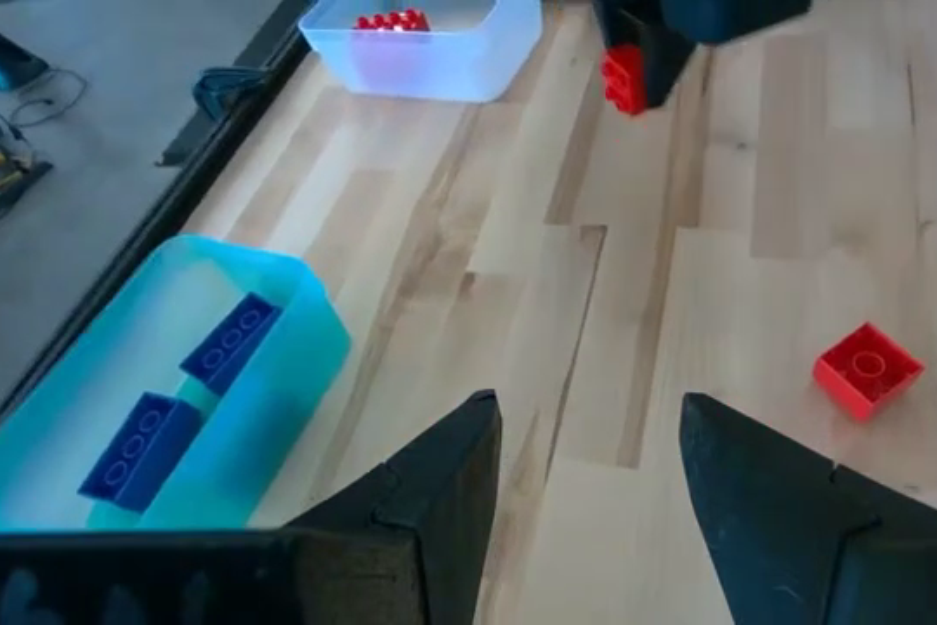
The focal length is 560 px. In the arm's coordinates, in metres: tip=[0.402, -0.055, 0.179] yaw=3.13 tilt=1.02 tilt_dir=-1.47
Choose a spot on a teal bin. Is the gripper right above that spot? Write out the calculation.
Teal bin: pixel (198, 275)
Going straight down, the gripper lands at: (634, 599)
Error right in the image ~ -0.261 m
Error up in the image ~ 0.192 m
Image right, in the arm's axes = (cos(yaw), sin(yaw)) = (cos(3.13), sin(3.13)) = (-1.000, 0.012)
Image up, in the arm's axes = (-sin(yaw), cos(yaw)) = (-0.012, -1.000)
Move = error right * image right + error up * image up = -0.261 * (-1.000, 0.012) + 0.192 * (-0.012, -1.000) = (0.259, -0.195) m
Goal = tip + move = (0.402, -0.055) + (0.259, -0.195) = (0.661, -0.250) m
Length of the move = sqrt(0.259**2 + (-0.195)**2) = 0.324 m
Lined up (within 0.02 m)? 0.324 >= 0.02, so no
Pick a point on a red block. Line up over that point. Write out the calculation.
Red block: pixel (866, 370)
Going straight down, the gripper lands at: (634, 599)
Error right in the image ~ 0.118 m
Error up in the image ~ 0.088 m
Image right, in the arm's axes = (cos(yaw), sin(yaw)) = (cos(3.13), sin(3.13)) = (-1.000, 0.012)
Image up, in the arm's axes = (-sin(yaw), cos(yaw)) = (-0.012, -1.000)
Move = error right * image right + error up * image up = 0.118 * (-1.000, 0.012) + 0.088 * (-0.012, -1.000) = (-0.119, -0.087) m
Goal = tip + move = (0.402, -0.055) + (-0.119, -0.087) = (0.283, -0.142) m
Length of the move = sqrt((-0.119)**2 + (-0.087)**2) = 0.147 m
Lined up before the move (within 0.02 m)? 0.147 >= 0.02, so no
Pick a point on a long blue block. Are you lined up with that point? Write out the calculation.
Long blue block: pixel (160, 427)
Going straight down, the gripper lands at: (634, 599)
Error right in the image ~ -0.260 m
Error up in the image ~ 0.093 m
Image right, in the arm's axes = (cos(yaw), sin(yaw)) = (cos(3.13), sin(3.13)) = (-1.000, 0.012)
Image up, in the arm's axes = (-sin(yaw), cos(yaw)) = (-0.012, -1.000)
Move = error right * image right + error up * image up = -0.260 * (-1.000, 0.012) + 0.093 * (-0.012, -1.000) = (0.259, -0.096) m
Goal = tip + move = (0.402, -0.055) + (0.259, -0.096) = (0.661, -0.151) m
Length of the move = sqrt(0.259**2 + (-0.096)**2) = 0.276 m
Lined up (within 0.02 m)? 0.276 >= 0.02, so no
